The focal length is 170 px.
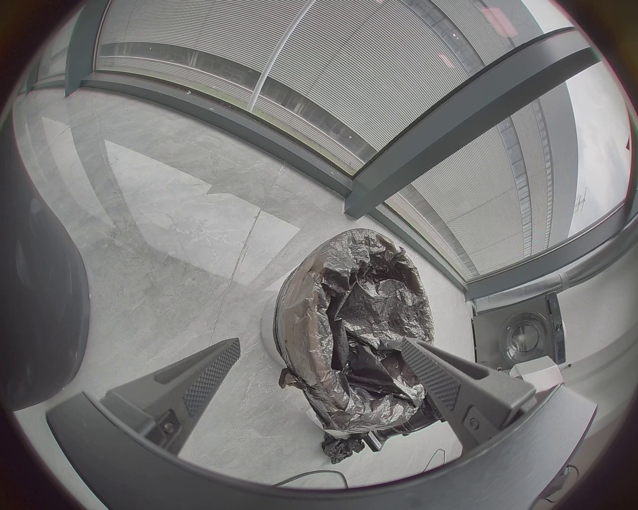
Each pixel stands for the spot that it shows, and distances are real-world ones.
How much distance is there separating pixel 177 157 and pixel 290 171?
35.2 cm

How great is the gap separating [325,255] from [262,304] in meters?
0.259

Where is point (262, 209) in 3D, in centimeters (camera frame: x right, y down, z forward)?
(-14.9, -12.2, 43.7)

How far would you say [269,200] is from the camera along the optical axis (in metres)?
0.460

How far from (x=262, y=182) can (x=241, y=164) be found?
0.291 feet

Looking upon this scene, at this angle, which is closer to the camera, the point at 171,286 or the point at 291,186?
the point at 171,286

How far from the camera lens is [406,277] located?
10.19 inches

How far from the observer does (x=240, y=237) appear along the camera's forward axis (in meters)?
0.377

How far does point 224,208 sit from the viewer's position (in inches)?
14.84

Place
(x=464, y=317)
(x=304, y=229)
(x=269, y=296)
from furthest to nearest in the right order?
1. (x=464, y=317)
2. (x=304, y=229)
3. (x=269, y=296)

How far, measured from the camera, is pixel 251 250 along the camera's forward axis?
38.0 centimetres

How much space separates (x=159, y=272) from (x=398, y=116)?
73.7 cm

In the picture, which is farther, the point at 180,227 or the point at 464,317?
the point at 464,317

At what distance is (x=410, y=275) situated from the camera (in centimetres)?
25.5

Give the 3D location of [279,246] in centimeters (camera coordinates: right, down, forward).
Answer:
(-9.8, -2.2, 42.7)

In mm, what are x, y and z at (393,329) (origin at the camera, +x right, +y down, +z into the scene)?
(123, 121, 256)

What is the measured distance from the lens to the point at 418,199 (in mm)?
677

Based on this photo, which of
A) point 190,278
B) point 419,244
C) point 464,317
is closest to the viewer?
point 190,278

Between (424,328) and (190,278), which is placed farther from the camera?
(190,278)

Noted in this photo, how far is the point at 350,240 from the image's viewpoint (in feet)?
0.606

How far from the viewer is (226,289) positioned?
0.320 m

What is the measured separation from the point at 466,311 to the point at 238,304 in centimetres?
169.1

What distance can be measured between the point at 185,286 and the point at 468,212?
108.8 cm
